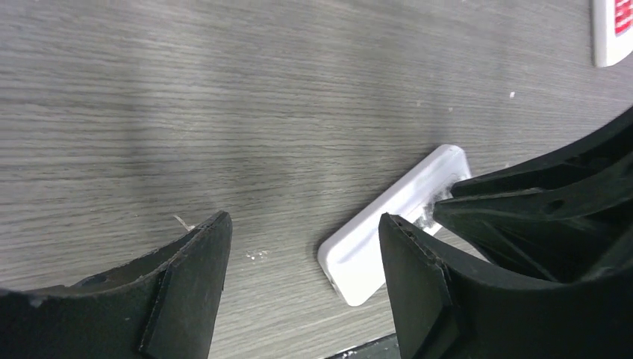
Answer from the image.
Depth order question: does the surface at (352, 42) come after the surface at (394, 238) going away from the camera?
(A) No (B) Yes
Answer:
B
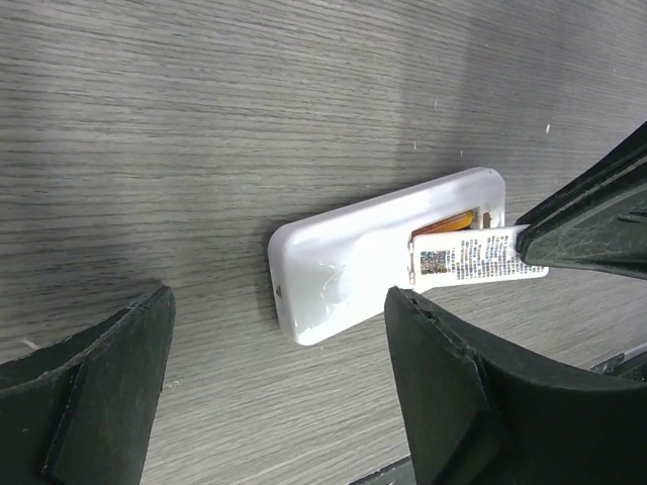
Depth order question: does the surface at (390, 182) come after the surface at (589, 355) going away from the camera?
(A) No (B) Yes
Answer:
A
